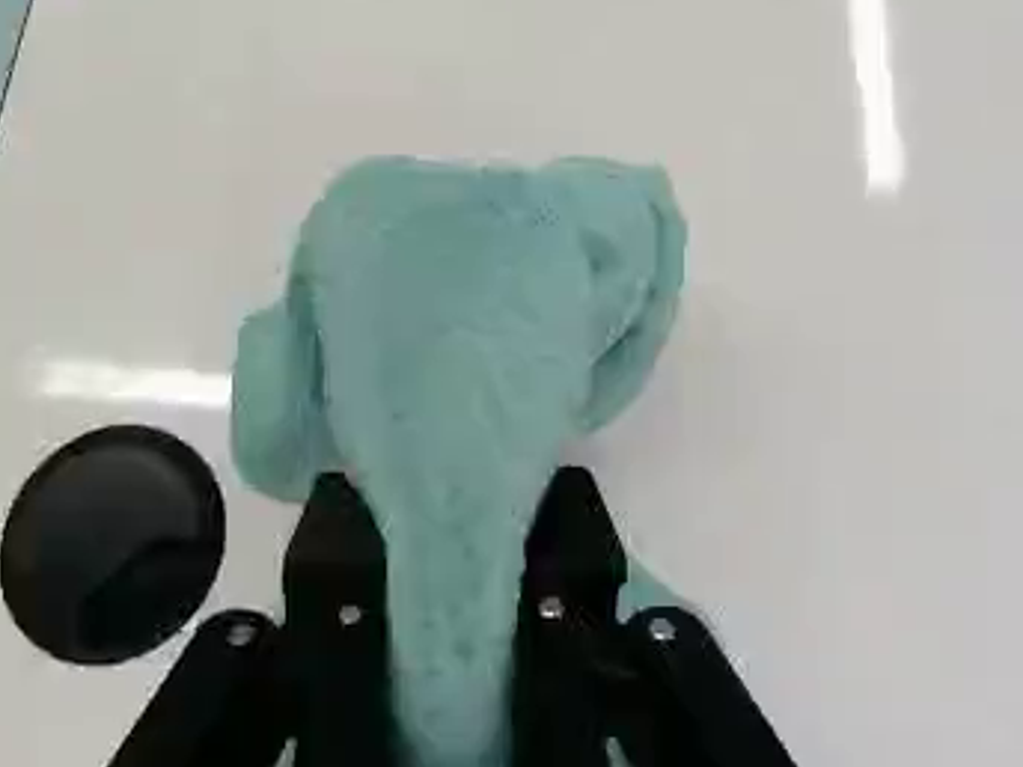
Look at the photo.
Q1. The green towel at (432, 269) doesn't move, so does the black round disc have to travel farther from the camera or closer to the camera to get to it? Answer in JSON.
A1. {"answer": "closer"}

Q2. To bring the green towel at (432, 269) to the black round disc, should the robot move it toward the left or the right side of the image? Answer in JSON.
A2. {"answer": "left"}

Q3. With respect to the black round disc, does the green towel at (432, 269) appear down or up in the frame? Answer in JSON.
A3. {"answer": "up"}

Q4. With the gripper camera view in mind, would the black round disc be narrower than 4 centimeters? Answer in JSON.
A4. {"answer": false}

